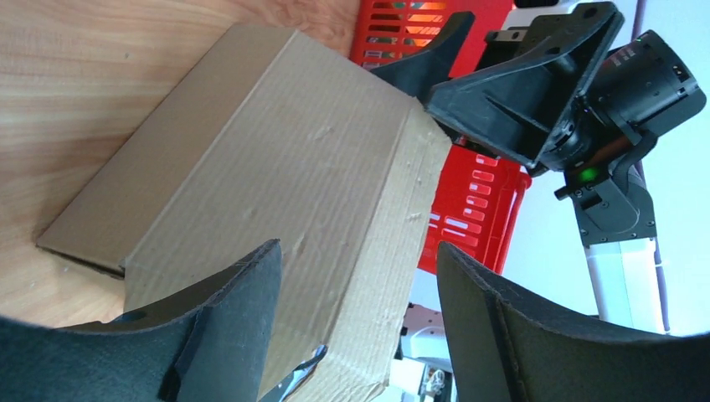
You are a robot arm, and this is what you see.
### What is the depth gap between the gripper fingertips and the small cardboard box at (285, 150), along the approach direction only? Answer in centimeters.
6.3 cm

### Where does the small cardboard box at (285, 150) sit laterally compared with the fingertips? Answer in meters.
left: 0.039 m

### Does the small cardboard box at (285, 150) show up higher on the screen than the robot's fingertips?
yes

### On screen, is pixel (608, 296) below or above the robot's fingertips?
below

